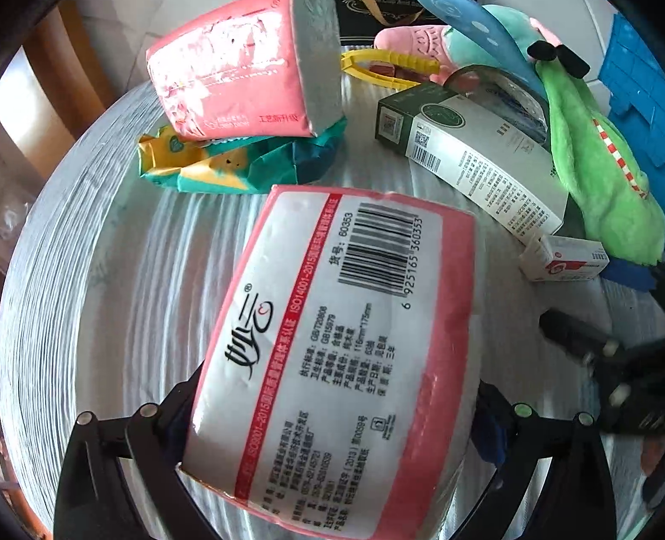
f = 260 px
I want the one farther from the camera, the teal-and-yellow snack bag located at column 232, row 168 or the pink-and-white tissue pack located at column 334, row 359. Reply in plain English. Of the teal-and-yellow snack bag located at column 232, row 168 and the pink-and-white tissue pack located at column 334, row 359, the more remote from the camera is the teal-and-yellow snack bag.
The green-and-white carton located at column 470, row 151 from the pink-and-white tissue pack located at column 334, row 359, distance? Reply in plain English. The straight-line distance between the green-and-white carton located at column 470, row 151 and the pink-and-white tissue pack located at column 334, row 359 is 13.9 cm.
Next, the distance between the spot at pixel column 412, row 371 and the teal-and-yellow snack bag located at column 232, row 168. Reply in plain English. The direct distance between the spot at pixel column 412, row 371 and the teal-and-yellow snack bag located at column 232, row 168 works out to 12.8 cm.
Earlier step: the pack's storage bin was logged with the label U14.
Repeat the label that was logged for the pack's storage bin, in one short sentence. The storage bin was logged with the label U14.
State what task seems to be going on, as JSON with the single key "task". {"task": "grasping a pink-and-white pack on a cluttered round table"}
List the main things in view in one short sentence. In view are two pink-and-white packs, a teal-and-yellow bag, cartons, a green plush-like item, a yellow band and black gripper jaws on a round table.
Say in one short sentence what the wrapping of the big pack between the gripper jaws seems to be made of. It seems to be made of thin, shiny plastic film.
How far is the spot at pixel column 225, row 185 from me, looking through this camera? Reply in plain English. The spot at pixel column 225, row 185 has a depth from the camera of 13.6 cm.
